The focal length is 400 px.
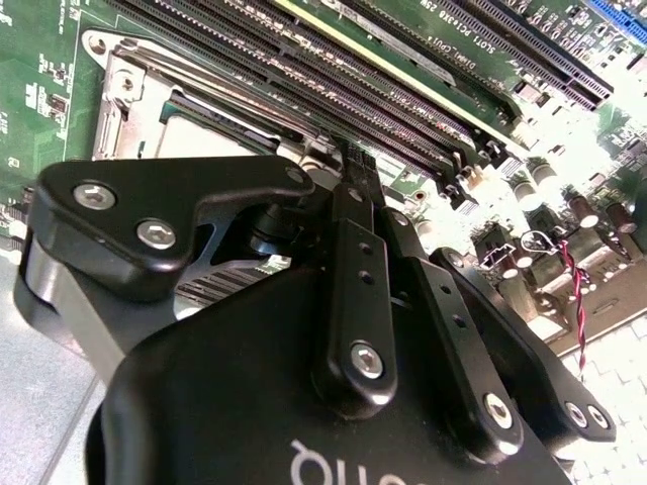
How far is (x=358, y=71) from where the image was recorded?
13.0cm

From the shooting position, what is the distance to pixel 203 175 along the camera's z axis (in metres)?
0.097

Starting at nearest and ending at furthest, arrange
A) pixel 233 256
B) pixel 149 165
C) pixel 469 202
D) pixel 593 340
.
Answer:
pixel 149 165
pixel 233 256
pixel 469 202
pixel 593 340

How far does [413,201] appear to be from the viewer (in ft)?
0.553

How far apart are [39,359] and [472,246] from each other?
0.655ft

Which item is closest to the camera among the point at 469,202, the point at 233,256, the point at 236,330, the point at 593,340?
the point at 236,330

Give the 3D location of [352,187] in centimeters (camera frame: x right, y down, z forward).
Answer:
(1.0, -1.8, 13.3)

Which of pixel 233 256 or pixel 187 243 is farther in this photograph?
pixel 233 256

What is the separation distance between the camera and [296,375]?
6.8cm

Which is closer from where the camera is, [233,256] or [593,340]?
[233,256]

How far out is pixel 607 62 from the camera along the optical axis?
0.126 metres

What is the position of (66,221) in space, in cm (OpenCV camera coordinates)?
(-4.4, -0.3, 6.9)

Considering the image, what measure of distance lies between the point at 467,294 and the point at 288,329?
64 mm

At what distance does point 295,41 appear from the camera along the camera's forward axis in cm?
12.5

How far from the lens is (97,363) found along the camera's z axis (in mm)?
71

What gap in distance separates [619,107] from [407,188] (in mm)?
77

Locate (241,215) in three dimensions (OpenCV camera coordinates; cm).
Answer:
(-2.3, -0.7, 11.4)

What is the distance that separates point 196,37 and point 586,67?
11.9cm

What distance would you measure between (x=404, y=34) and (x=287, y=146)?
0.176ft

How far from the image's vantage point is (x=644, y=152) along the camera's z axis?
0.147 metres

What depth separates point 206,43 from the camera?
12.7 centimetres

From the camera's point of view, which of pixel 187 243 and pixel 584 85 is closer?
pixel 187 243

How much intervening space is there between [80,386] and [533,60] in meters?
0.214
